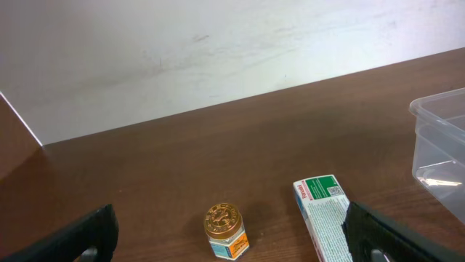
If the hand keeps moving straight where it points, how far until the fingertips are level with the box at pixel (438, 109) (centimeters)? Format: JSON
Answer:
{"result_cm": 17.2}
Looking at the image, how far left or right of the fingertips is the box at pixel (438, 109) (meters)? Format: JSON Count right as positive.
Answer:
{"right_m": 0.227}
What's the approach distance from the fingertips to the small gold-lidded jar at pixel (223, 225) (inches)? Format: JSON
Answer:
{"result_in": 3.9}
